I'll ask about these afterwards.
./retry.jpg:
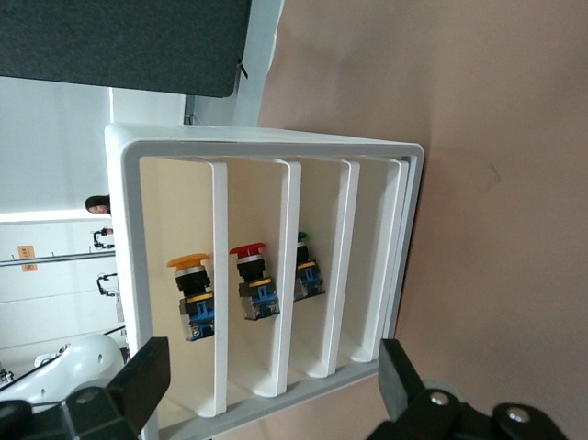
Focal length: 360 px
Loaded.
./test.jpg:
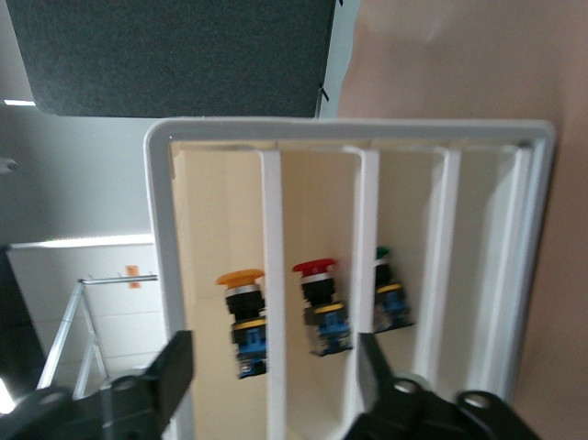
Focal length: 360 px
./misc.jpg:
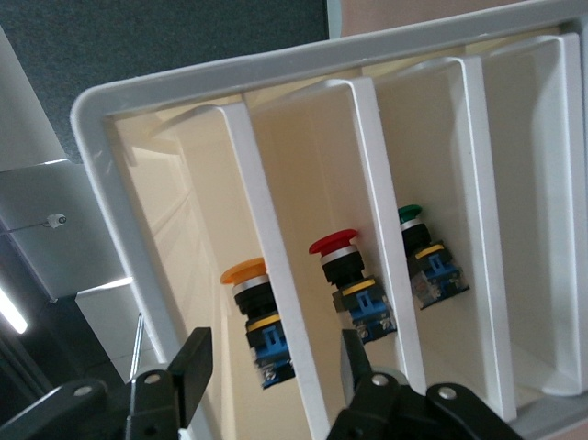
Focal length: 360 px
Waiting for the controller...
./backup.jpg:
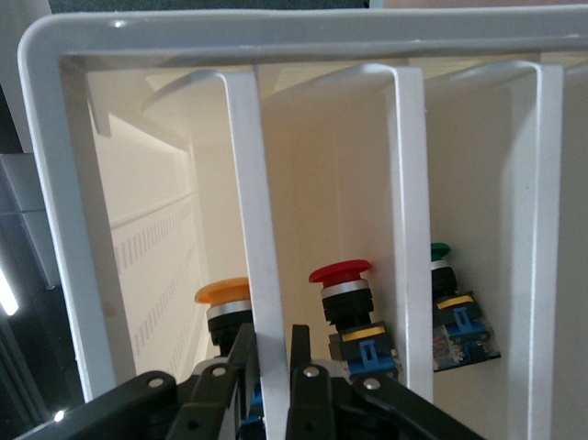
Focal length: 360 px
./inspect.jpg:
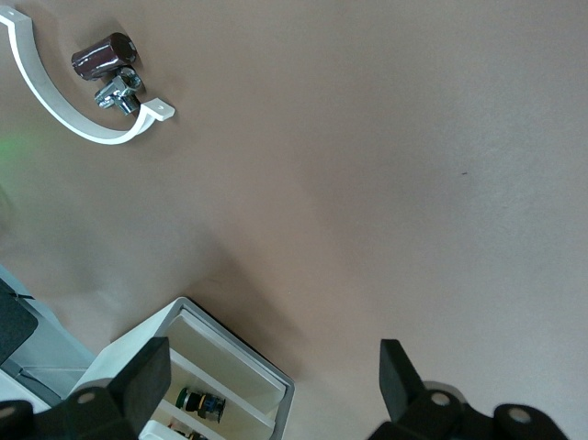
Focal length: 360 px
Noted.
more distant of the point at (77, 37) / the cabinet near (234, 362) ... cabinet near (234, 362)
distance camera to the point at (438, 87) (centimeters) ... 29.7
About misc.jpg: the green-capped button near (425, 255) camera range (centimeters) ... 26.8
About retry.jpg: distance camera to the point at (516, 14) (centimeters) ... 29.0
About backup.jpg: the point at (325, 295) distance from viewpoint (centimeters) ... 20.9
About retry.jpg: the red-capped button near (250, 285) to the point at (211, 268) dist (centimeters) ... 4.9
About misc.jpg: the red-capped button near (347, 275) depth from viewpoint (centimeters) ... 24.9
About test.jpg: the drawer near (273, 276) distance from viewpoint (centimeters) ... 23.3
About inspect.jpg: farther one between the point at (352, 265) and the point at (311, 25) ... point at (352, 265)
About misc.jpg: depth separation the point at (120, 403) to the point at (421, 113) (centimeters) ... 14.3
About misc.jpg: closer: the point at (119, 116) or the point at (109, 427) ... point at (109, 427)
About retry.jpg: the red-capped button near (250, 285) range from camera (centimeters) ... 36.1
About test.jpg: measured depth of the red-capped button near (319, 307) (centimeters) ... 29.0
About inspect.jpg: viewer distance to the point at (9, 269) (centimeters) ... 71.8
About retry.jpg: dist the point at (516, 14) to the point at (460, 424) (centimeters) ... 32.9
